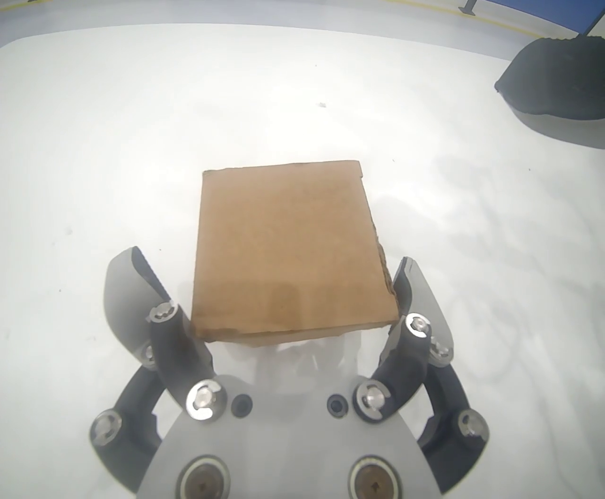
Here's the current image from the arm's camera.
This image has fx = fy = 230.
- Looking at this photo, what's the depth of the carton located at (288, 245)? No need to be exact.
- Approximately 10 cm.
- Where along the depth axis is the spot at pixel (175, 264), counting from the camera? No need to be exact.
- Approximately 17 cm.
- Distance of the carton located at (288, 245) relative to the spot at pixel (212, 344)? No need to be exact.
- Approximately 10 cm.
